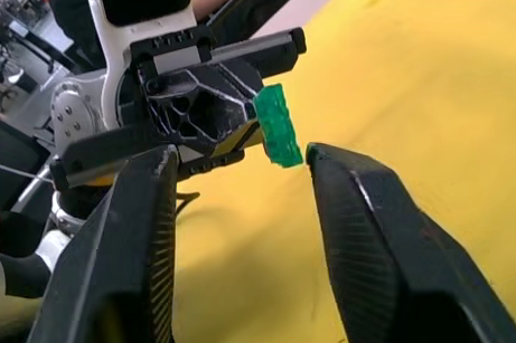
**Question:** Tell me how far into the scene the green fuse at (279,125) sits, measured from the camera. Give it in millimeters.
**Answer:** About 108 millimeters.

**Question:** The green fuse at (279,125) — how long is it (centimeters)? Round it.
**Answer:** I'd guess 2 centimeters.

